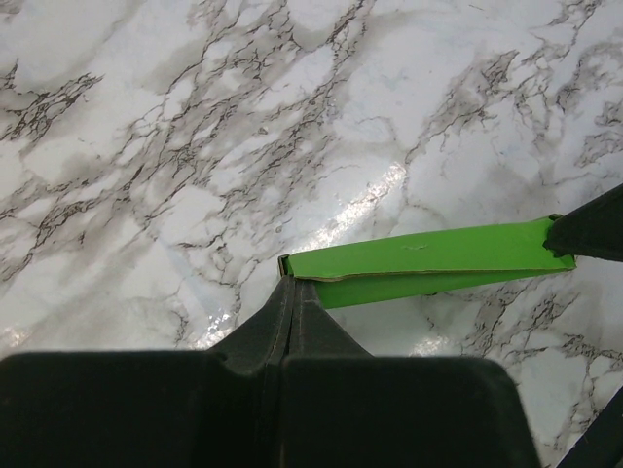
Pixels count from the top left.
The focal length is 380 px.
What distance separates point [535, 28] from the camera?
The depth is 29.9 centimeters.
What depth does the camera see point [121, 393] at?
Approximately 3.2 centimeters.
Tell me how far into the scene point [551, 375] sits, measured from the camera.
The depth is 23.3 centimeters.
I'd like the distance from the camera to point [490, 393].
About 3.2 centimeters from the camera.
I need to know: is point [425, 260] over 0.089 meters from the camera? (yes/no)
yes
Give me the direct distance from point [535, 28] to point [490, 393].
Just about 36.0 centimeters.
